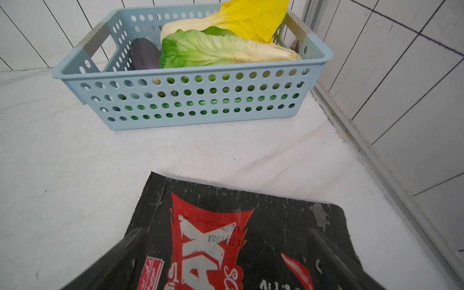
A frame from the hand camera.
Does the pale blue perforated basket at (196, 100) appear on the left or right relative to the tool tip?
Left.
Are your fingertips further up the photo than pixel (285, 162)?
No.
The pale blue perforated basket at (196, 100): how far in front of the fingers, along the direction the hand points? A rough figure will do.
Approximately 0.14 m.
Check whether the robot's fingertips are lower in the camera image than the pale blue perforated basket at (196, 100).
Yes.
